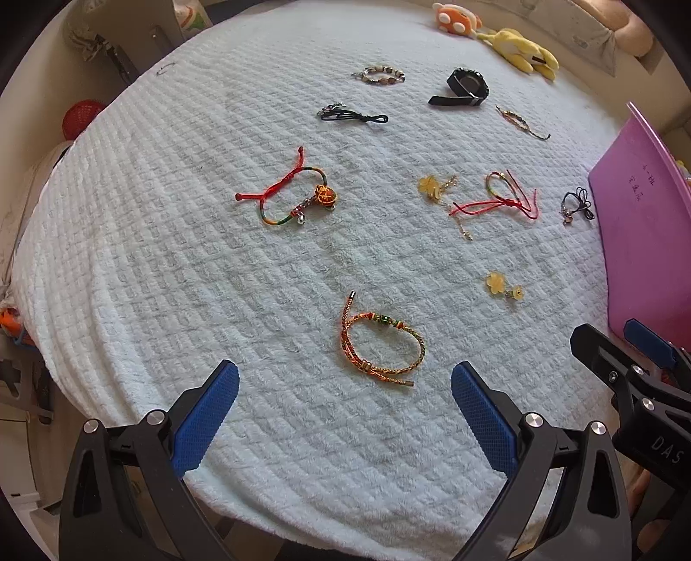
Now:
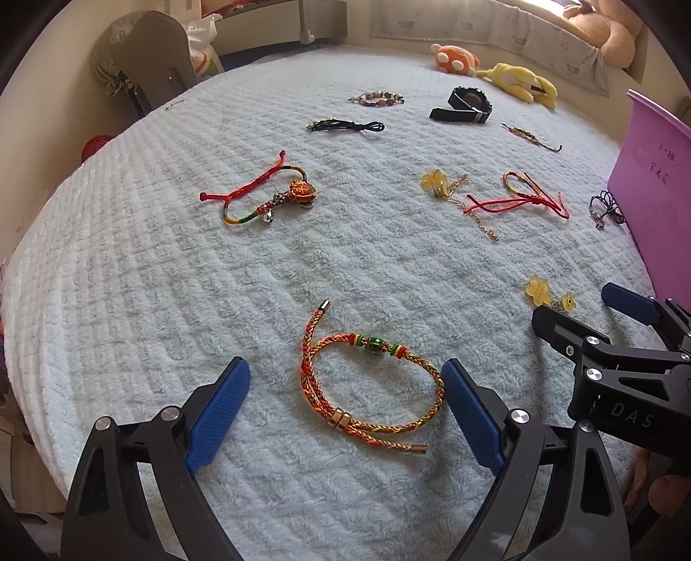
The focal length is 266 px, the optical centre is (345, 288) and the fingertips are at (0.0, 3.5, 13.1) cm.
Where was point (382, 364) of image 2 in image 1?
[388, 331]
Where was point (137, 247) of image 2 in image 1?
[182, 243]
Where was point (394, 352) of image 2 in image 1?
[396, 325]
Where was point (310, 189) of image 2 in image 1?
[332, 195]
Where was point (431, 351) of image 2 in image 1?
[418, 322]
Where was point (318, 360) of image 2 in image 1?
[350, 330]
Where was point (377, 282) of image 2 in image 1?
[384, 275]
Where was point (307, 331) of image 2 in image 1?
[343, 312]
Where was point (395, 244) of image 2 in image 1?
[397, 244]
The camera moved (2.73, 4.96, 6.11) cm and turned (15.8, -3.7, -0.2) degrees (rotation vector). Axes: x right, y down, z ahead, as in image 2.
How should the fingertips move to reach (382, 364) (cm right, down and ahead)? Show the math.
In image 1: (388, 331)
Lens distortion: small
With the camera's turn undone = (388, 331) rotated by (-15.8, 3.7, 0.2) degrees = (410, 413)
Parallax in y = 413 - 364 = 49 px
Pixels from centre = 413 - 288 = 125 px
Depth = (focal length * move down - pixels from centre * move ahead) / parallax = (266 * 4.96 - 125 * 6.11) / 49 = (1319.36 - 763.75) / 49 = 555.61 / 49 = 11.3 cm
Right of the camera: about 1.6 cm
Down from the camera: about 3.4 cm
Offset = (right, down, depth) - fingertips = (1.6, 3.4, 11.3) - (0.0, 3.5, 13.1) = (1.6, -0.1, -1.8) cm
Between the fingers? yes
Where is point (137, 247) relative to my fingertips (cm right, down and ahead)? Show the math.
In image 1: (182, 243)
Lens distortion: noticeable, but triangulation still works here
With the camera's turn undone = (182, 243) rotated by (-15.8, 3.7, 0.2) degrees = (206, 317)
Parallax in y = 317 - 247 = 70 px
Pixels from centre = 317 - 288 = 29 px
Depth = (focal length * move down - pixels from centre * move ahead) / parallax = (266 * 4.96 - 29 * 6.11) / 70 = (1319.36 - 177.19) / 70 = 1142.17 / 70 = 16.3 cm
Right of the camera: about -16.8 cm
Down from the camera: about -3.4 cm
Offset = (right, down, depth) - fingertips = (-16.8, -3.4, 16.3) - (0.0, 3.5, 13.1) = (-16.8, -6.9, 3.2) cm
Between the fingers? no
